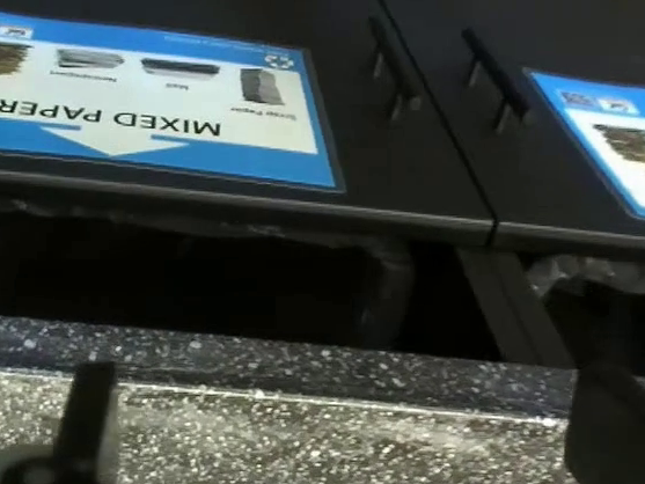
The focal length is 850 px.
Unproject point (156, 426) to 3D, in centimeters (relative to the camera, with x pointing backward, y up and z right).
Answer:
(-36.3, -8.1, -7.2)

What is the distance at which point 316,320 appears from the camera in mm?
598

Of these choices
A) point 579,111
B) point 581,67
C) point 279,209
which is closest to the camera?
point 279,209

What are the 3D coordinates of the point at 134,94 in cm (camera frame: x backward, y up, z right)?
(-58.4, 10.3, -13.1)

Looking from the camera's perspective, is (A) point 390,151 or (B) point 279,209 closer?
(B) point 279,209

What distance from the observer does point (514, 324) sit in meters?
0.470

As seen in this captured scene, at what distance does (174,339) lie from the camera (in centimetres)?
36.6

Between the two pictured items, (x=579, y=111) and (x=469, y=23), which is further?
(x=469, y=23)

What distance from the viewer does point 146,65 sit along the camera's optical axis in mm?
627

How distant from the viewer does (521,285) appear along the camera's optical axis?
1.664ft

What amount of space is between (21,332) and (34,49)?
13.26 inches

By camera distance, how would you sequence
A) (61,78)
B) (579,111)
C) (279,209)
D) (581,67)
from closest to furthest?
1. (279,209)
2. (61,78)
3. (579,111)
4. (581,67)

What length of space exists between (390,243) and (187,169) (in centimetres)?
13.6

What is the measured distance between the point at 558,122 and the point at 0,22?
1.420ft

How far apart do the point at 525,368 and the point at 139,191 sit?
0.234m

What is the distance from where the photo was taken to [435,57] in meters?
0.745

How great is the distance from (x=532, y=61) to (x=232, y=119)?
316 mm

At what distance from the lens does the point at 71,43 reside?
24.98 inches

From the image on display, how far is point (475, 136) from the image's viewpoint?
0.624 meters

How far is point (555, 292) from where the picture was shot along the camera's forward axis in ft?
1.965

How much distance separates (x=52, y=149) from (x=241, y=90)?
16.6 cm

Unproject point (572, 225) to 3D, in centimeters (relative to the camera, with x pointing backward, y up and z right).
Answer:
(-54.3, 1.0, 14.8)

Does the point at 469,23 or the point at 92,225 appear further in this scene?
the point at 469,23
